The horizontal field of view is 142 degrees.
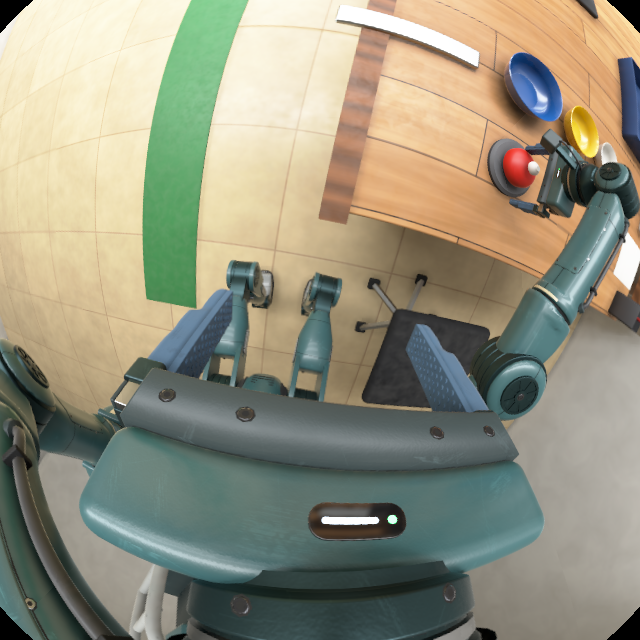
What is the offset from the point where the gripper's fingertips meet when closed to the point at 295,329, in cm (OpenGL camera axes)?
(-14.0, -5.2, -129.4)

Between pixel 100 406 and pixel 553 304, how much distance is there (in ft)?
10.545

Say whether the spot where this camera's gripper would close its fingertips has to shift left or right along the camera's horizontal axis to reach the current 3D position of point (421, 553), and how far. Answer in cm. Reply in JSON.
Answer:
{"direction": "right", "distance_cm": 1.6}

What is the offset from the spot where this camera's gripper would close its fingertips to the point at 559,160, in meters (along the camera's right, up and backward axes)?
(0.358, 0.241, -0.062)

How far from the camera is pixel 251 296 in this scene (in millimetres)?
968

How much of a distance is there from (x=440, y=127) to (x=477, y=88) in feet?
0.457

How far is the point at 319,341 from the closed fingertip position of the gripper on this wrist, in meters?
0.616

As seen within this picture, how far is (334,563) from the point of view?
0.030 metres

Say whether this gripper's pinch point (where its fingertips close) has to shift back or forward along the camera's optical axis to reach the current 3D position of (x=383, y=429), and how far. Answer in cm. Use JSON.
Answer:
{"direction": "back", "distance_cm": 9.2}

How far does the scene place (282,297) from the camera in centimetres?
135.2

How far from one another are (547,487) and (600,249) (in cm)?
250.8

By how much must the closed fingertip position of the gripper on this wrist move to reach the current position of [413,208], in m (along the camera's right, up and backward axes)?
(0.165, 0.202, -0.264)

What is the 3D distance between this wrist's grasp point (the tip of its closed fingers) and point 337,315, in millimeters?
1254

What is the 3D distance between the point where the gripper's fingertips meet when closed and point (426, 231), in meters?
0.382

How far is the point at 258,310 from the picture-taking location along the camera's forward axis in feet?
4.558

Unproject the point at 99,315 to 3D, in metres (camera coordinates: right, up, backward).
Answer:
(-1.602, 0.033, -1.403)

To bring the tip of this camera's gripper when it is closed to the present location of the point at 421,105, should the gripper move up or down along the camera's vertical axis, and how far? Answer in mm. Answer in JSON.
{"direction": "up", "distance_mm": 378}

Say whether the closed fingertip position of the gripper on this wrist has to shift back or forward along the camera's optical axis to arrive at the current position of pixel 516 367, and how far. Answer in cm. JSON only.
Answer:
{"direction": "forward", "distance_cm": 5.8}

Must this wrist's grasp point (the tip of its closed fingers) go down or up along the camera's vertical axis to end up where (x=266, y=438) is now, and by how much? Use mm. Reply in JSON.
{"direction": "down", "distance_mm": 25}

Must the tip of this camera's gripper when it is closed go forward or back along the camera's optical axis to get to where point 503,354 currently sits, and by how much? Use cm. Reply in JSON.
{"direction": "forward", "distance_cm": 8.0}
